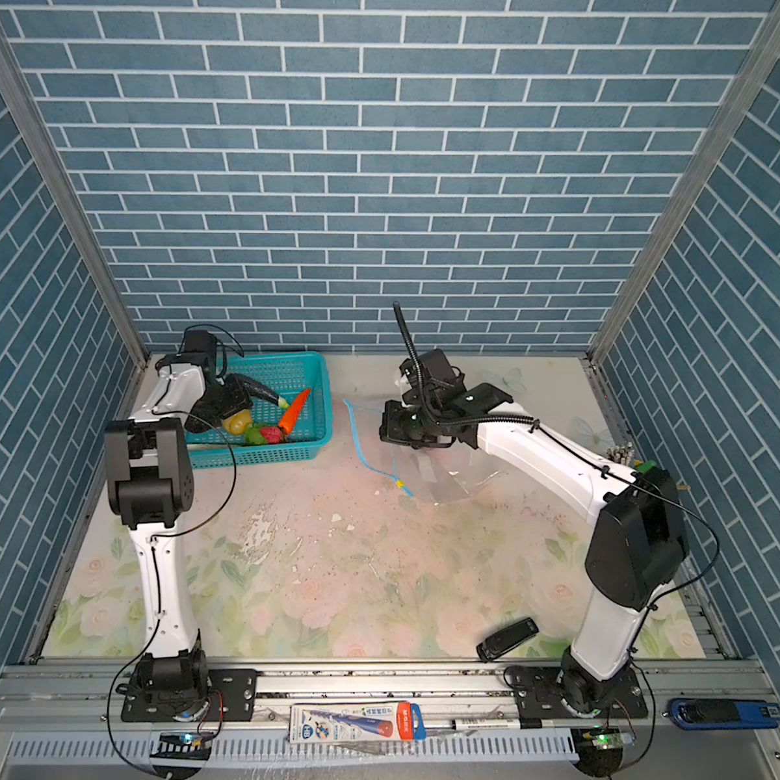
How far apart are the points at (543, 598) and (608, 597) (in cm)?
36.8
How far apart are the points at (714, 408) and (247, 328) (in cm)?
100.2
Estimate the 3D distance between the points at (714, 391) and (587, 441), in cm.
26.5
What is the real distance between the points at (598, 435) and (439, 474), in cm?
39.9
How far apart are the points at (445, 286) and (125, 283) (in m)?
0.74
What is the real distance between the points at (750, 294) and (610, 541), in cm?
60.1
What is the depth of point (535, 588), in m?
0.87
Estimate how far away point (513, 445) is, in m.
0.58
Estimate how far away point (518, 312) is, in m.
1.17
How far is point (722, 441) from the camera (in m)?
0.85
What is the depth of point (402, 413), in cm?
78.2
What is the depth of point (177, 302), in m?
1.15
